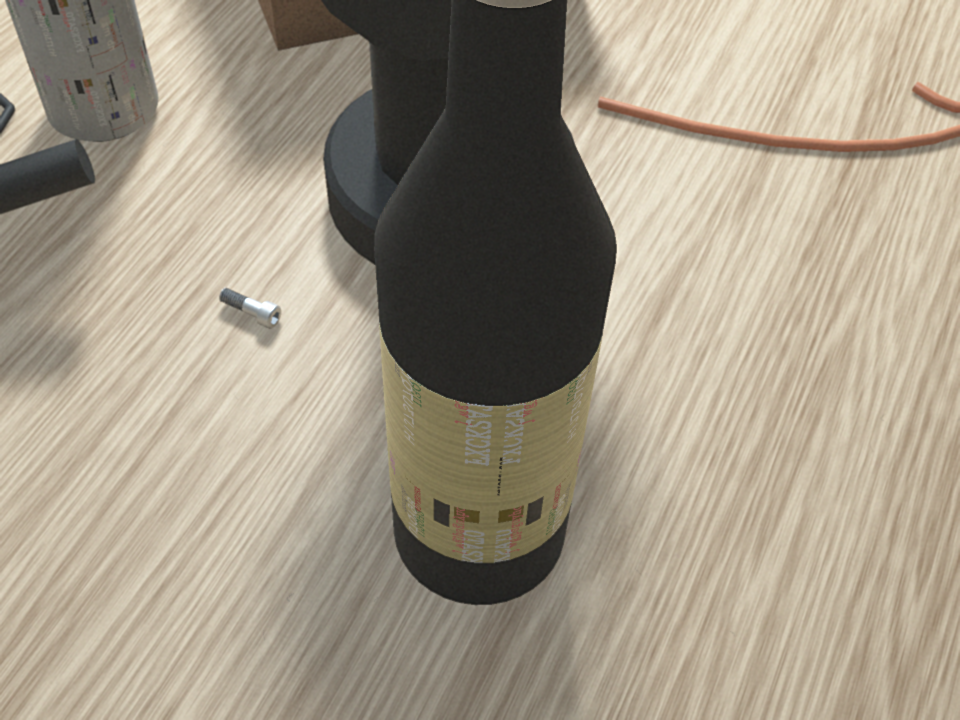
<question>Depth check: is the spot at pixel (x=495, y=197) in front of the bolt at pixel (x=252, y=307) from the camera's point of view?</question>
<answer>Yes.</answer>
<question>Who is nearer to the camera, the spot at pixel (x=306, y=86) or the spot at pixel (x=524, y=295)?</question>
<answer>spot at pixel (x=524, y=295)</answer>
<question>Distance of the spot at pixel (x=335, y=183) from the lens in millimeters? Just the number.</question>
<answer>587</answer>
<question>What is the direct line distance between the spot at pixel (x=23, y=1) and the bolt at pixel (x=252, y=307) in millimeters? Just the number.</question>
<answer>188</answer>
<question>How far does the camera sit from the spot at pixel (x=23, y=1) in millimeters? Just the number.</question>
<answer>569</answer>
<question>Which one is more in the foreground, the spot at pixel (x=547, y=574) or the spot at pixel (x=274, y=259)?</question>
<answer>spot at pixel (x=547, y=574)</answer>
